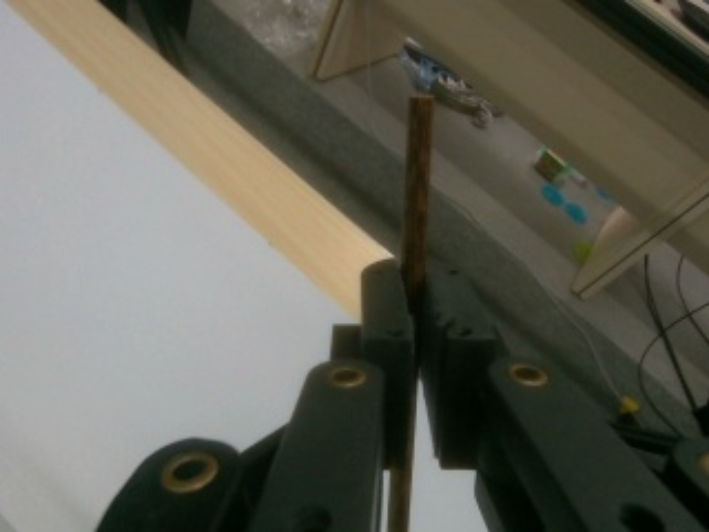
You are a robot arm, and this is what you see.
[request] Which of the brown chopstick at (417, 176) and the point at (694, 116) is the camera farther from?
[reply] the point at (694, 116)
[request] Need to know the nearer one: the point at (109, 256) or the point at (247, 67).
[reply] The point at (109, 256), it seems.
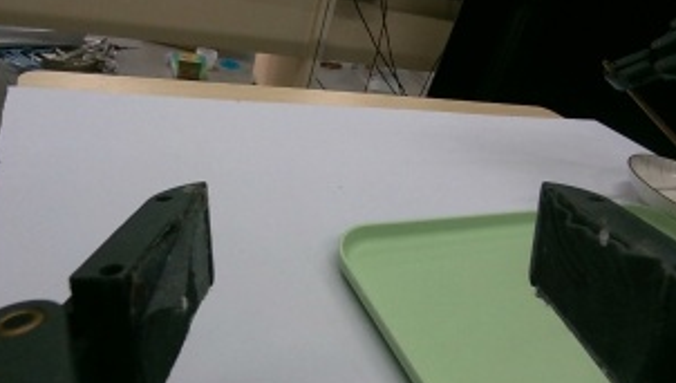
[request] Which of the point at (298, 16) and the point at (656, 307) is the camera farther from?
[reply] the point at (298, 16)
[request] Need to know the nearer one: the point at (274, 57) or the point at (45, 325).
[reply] The point at (45, 325), it seems.
